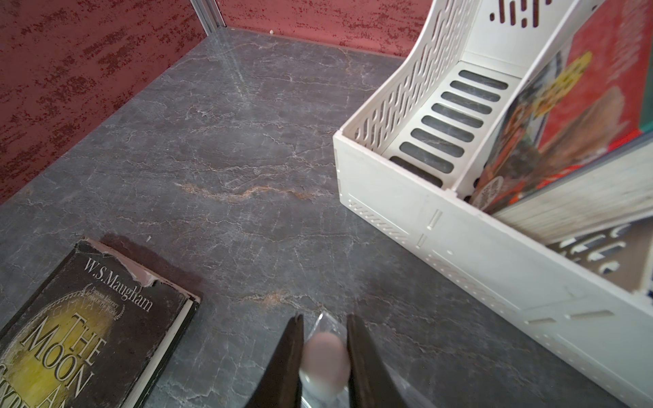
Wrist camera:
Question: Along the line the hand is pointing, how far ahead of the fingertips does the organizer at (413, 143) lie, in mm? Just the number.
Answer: 190

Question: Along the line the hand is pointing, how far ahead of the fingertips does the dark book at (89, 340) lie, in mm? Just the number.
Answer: 52

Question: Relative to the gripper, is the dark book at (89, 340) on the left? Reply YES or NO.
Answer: YES

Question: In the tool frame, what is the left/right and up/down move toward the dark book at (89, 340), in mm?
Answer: left by 186, down by 88

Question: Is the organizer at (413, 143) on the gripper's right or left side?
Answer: right

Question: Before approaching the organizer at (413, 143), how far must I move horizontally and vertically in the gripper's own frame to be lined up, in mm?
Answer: right by 99, up by 26

